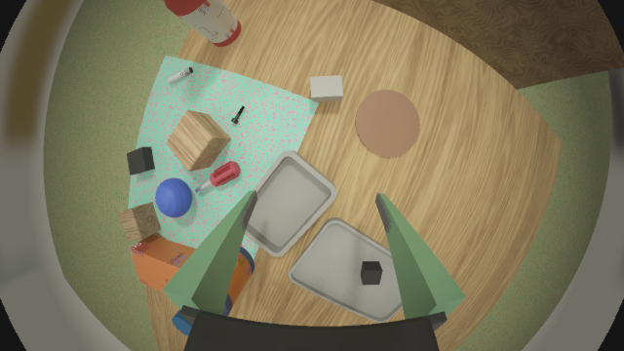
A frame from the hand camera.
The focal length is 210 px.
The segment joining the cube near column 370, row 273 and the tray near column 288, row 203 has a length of 0.144 meters.
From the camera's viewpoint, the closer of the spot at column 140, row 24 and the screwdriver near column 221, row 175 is the screwdriver near column 221, row 175.
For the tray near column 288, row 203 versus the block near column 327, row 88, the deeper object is the tray.
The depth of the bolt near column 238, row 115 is 0.248 meters.
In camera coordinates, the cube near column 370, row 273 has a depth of 0.247 meters.
